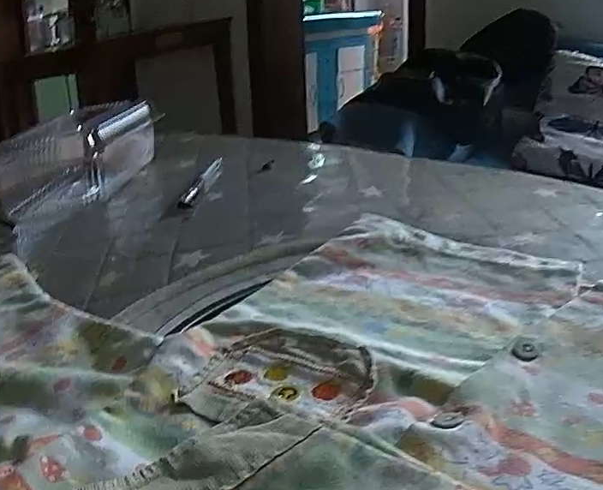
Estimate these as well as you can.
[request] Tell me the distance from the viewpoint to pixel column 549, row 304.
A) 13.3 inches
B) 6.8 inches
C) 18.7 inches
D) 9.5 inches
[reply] A
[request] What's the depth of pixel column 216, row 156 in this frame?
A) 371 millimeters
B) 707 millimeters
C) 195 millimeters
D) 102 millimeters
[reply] B
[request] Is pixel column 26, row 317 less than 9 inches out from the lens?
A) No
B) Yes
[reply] A
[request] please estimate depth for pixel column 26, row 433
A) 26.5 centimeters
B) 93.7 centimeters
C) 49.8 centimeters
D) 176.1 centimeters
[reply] A
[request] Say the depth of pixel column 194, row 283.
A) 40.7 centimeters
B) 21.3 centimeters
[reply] A
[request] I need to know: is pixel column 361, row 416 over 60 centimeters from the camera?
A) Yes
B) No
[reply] B
